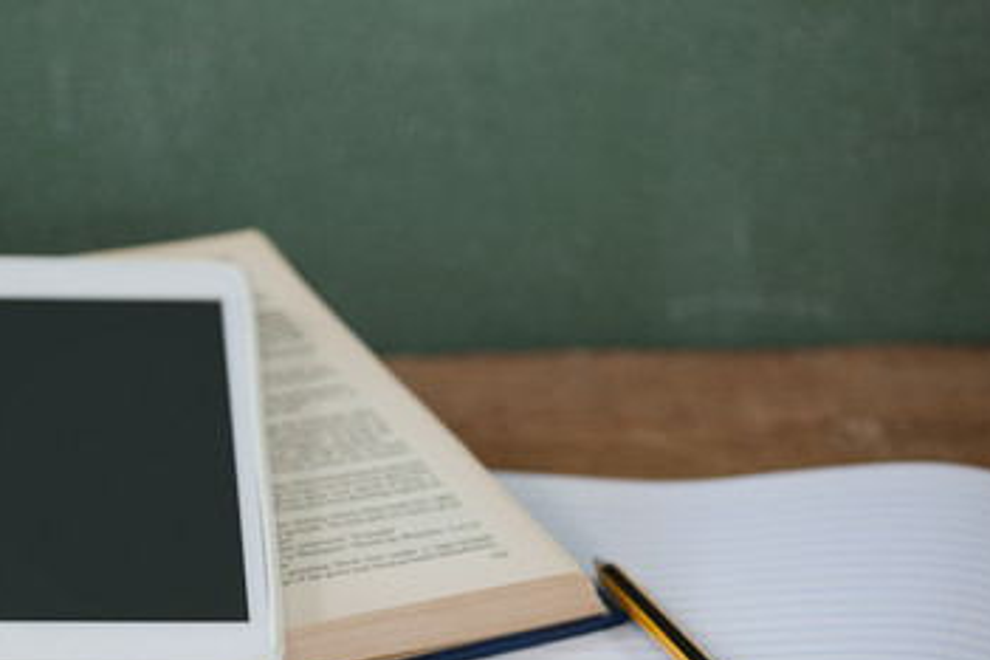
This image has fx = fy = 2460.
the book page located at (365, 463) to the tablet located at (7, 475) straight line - 4.2 inches
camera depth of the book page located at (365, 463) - 27.2 inches
